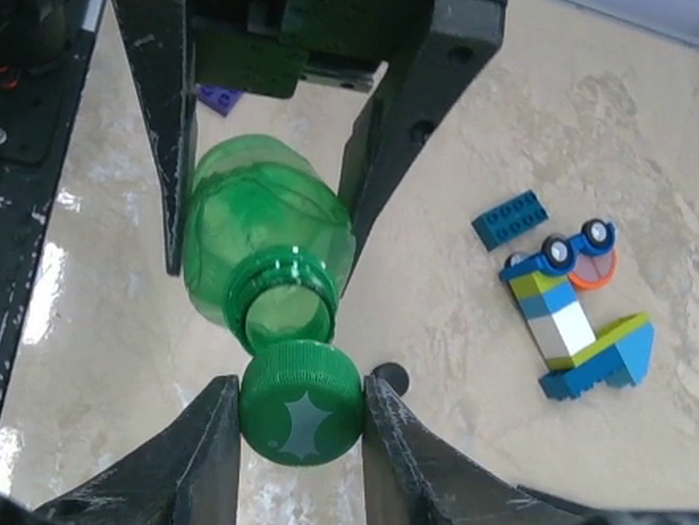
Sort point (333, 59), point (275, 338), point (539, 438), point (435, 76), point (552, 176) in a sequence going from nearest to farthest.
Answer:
point (275, 338) → point (435, 76) → point (333, 59) → point (539, 438) → point (552, 176)

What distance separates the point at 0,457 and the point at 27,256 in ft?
0.465

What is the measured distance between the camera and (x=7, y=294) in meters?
0.421

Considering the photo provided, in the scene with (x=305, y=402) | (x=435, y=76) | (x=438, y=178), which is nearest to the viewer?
(x=305, y=402)

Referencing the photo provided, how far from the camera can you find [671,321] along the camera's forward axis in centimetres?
61.5

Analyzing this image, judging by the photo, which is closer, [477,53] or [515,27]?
[477,53]

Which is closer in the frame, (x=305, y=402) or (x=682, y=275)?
(x=305, y=402)

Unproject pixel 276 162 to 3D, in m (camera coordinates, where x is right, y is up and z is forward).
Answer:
(-0.026, 0.035, 0.225)

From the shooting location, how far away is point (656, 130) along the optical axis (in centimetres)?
69.7

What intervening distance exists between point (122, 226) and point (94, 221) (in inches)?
0.83

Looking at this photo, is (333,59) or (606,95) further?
(606,95)

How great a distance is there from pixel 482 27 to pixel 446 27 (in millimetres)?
10

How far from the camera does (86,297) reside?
44.1 cm

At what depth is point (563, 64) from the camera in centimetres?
68.3

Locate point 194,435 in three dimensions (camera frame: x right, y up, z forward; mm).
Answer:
(-27, -30, 104)

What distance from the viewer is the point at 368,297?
1.692 feet

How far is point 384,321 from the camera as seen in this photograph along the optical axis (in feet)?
1.685

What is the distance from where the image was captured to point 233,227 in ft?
0.621

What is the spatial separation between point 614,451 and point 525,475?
0.094m

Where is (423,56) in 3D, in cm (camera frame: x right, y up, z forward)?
(2.1, 5.8, 18.5)

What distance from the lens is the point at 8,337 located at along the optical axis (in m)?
0.412

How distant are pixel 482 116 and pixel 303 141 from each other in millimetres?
187

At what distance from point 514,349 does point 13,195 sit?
42.0cm
